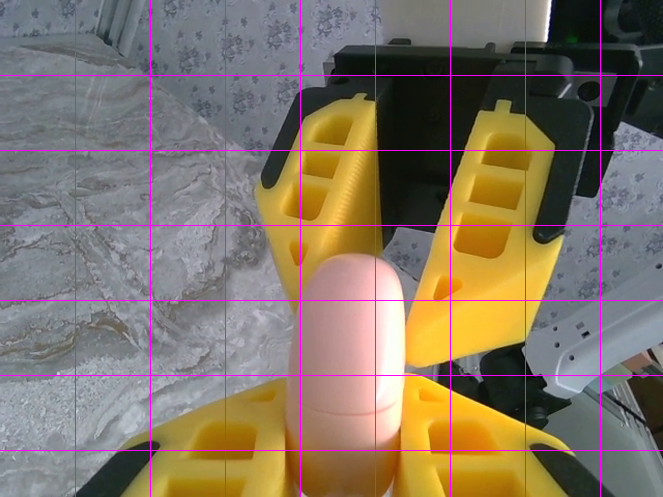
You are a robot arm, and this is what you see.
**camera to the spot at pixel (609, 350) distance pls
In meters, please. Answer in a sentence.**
I'd say 0.379m.

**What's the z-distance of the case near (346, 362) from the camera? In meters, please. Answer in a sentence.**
Its depth is about 0.062m.

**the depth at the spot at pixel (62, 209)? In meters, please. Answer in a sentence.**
I'd say 0.402m.

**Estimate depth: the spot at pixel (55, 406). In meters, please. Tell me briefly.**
0.294m from the camera.

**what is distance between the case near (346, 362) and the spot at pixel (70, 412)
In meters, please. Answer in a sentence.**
I get 0.320m.

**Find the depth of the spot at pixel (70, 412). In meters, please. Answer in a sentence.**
I'd estimate 0.296m.

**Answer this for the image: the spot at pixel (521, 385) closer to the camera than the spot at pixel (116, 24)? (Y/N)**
Y

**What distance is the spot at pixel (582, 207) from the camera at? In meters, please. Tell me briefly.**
Maybe 0.625m.

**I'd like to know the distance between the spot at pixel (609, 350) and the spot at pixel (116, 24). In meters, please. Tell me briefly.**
Looks like 0.842m.

